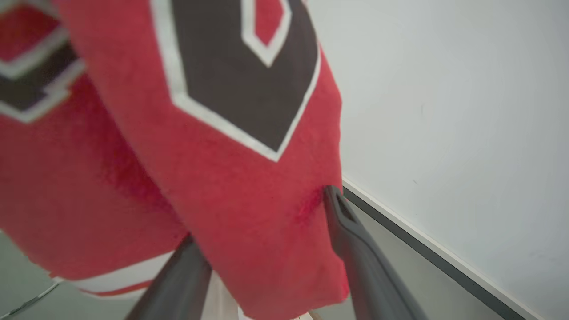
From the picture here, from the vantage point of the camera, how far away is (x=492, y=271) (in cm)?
51.4

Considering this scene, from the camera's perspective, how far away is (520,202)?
0.426 metres

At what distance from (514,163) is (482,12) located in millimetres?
292

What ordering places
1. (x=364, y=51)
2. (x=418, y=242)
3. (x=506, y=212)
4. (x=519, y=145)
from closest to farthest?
(x=519, y=145) → (x=506, y=212) → (x=364, y=51) → (x=418, y=242)

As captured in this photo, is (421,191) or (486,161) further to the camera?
(421,191)

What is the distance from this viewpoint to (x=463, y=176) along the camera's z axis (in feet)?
1.620

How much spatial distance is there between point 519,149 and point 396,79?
0.941 feet

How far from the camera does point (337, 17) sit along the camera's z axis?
0.573 m

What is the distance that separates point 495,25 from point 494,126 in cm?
18.4

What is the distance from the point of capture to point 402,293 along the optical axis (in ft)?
0.191

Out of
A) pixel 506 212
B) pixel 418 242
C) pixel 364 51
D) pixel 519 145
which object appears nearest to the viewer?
pixel 519 145

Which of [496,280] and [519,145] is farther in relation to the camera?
[496,280]

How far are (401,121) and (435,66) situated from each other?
0.139 m

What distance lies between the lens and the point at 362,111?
0.629 metres

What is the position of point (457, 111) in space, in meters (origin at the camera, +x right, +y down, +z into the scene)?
(0.372, -0.140, 0.455)

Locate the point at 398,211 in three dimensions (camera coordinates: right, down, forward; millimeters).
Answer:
(351, 108, 665)

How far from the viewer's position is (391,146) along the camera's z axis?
1.976ft

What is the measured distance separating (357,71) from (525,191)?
46.4 centimetres

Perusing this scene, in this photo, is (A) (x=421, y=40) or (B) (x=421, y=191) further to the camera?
(B) (x=421, y=191)

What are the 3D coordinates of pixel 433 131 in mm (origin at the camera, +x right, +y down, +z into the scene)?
(353, -107, 507)

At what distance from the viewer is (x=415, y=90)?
50.3 centimetres

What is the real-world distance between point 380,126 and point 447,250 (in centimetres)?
38.6

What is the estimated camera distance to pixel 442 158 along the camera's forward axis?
515 millimetres
